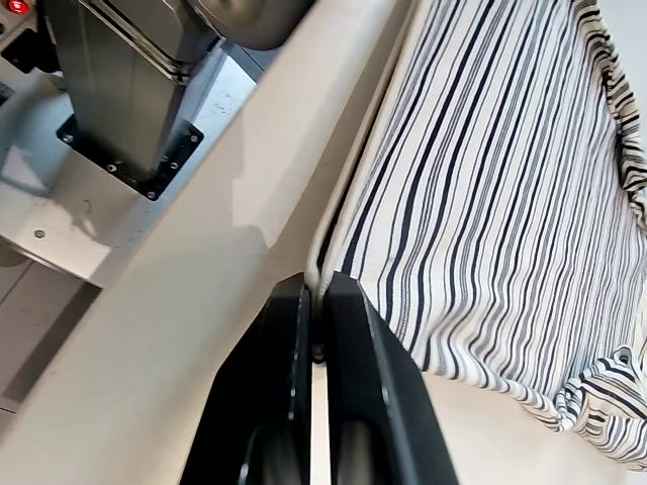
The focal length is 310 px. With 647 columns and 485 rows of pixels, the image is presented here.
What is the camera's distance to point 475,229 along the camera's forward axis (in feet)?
0.543

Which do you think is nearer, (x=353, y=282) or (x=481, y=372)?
(x=353, y=282)

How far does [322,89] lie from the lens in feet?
0.396

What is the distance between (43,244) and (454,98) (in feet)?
2.366

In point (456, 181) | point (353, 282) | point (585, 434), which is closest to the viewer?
point (353, 282)

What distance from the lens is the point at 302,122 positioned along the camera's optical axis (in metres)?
0.118

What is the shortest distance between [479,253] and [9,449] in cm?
20.5

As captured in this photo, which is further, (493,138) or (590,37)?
(590,37)

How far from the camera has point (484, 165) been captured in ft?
0.549

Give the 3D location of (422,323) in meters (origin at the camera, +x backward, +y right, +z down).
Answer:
(-0.140, 0.046, 0.028)

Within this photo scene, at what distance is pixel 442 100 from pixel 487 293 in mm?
103

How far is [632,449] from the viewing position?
241 millimetres

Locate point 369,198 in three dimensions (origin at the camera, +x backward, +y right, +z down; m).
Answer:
(-0.121, 0.019, -0.025)

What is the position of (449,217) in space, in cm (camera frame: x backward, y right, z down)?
(-15.1, 6.3, -2.2)

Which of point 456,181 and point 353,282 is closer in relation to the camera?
point 353,282

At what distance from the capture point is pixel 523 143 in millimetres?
189

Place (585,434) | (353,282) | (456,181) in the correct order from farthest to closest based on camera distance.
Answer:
1. (585,434)
2. (456,181)
3. (353,282)

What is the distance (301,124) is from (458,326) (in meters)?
0.122

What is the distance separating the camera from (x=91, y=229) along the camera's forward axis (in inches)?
23.86

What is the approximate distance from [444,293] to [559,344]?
145 mm

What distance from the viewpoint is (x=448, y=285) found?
0.151 m

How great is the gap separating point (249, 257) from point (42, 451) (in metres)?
0.086

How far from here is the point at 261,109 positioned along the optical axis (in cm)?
11.2
